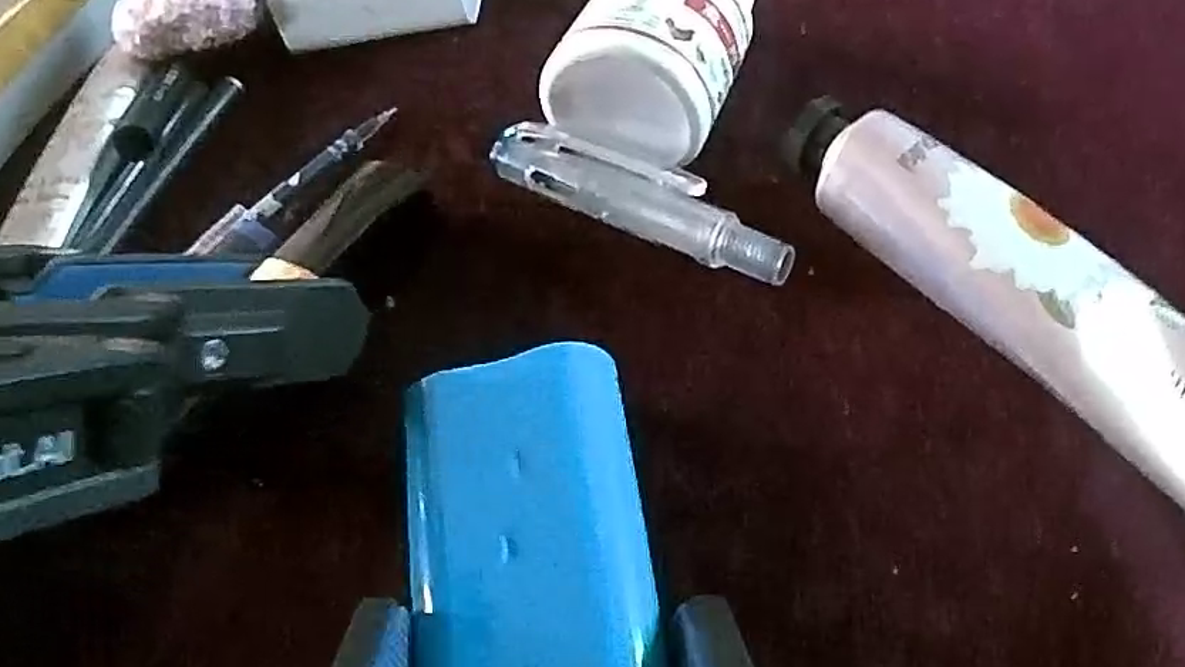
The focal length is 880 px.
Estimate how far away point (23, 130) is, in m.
0.245
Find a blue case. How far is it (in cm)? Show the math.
Position in the image: (528, 552)
Edge pixels: (409, 579), (648, 553)
Span in pixels = √((648 - 409)² + (579 - 553)²) = 240 px
Real span ≈ 3.4 cm
Depth = focal length · real span / span in pixels = 880 · 3.4 / 240 = 12.5 cm
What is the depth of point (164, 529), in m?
0.156
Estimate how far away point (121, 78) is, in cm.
22.3
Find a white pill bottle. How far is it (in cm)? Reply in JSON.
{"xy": [639, 77], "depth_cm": 15.8}
